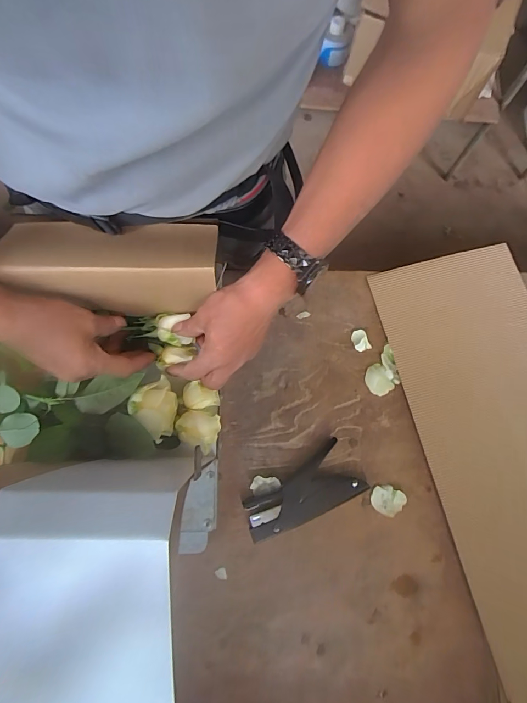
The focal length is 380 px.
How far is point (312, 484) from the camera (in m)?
0.456
